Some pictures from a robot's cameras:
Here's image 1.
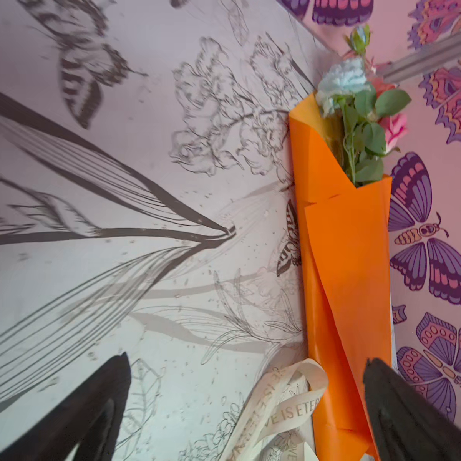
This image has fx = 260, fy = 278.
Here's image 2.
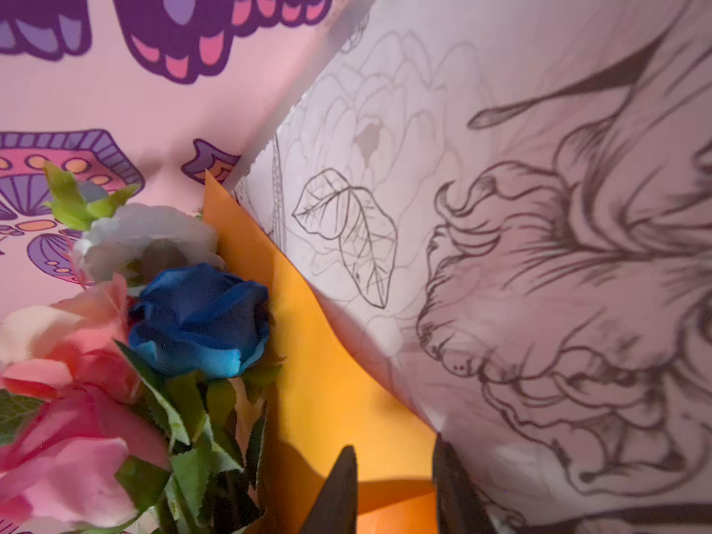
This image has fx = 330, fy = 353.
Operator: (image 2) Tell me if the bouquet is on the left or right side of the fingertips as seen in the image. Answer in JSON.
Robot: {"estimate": "left"}
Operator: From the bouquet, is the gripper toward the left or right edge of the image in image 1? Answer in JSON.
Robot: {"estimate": "left"}
